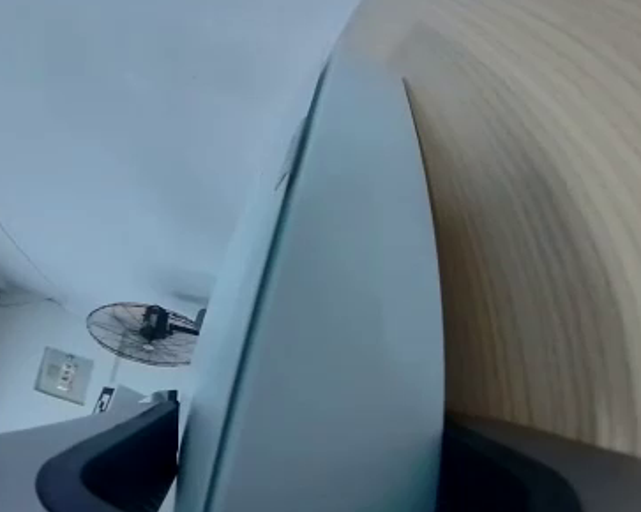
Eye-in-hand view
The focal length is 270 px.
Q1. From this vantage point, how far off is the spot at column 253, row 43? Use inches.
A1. 17.1 inches.

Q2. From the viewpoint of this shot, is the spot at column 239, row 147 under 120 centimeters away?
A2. Yep.

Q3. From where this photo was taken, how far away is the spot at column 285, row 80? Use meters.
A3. 0.505 meters.

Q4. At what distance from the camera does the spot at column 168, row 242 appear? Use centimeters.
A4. 102.6 centimeters.

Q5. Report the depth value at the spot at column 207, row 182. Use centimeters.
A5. 76.3 centimeters.

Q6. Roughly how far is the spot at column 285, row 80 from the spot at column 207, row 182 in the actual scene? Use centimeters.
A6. 39.9 centimeters.

